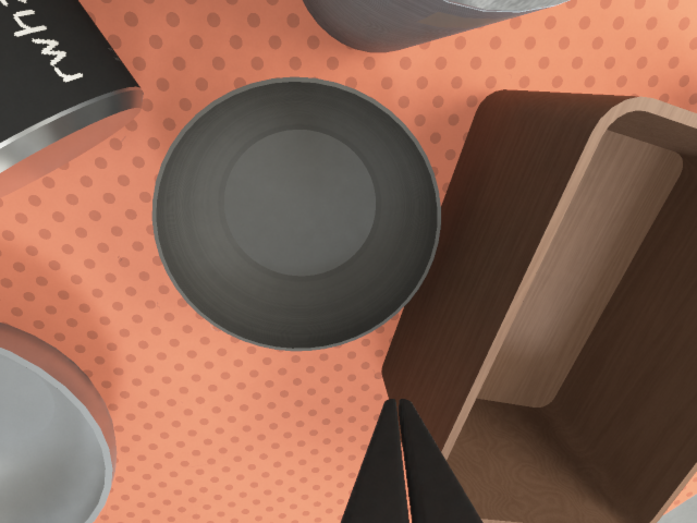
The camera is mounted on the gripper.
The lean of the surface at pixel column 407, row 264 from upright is 21°.
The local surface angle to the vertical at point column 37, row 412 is 90°.
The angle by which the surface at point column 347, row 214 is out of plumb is 90°.
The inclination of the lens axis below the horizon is 66°.
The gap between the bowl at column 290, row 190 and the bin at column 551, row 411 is 12 mm.
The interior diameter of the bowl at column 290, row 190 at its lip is 102 mm.
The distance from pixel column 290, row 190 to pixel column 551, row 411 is 199 mm.
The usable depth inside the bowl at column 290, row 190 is 32 mm.
